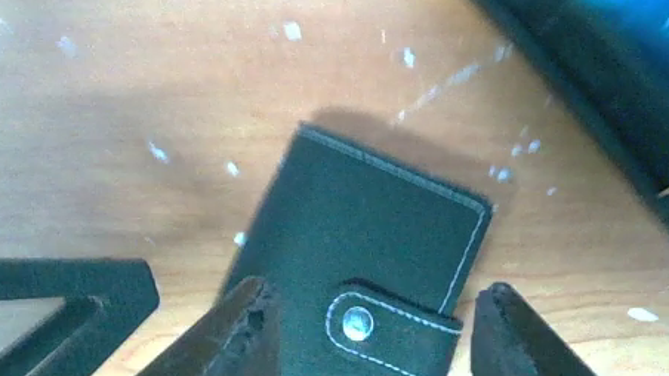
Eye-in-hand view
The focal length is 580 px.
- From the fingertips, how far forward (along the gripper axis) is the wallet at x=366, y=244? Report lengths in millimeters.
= 79
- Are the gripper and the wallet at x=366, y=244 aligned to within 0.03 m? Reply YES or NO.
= NO
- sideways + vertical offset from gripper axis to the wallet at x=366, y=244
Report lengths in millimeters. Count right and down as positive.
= [-5, 55]
